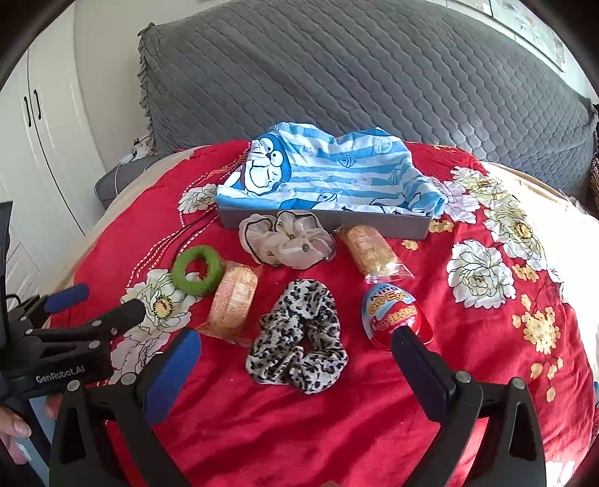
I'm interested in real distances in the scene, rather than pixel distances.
how far apart point (154, 330) and point (200, 298)

3.0 inches

how far apart point (262, 309) and point (483, 305)

9.6 inches

how far apart point (127, 340) and point (308, 81)

29.0 inches

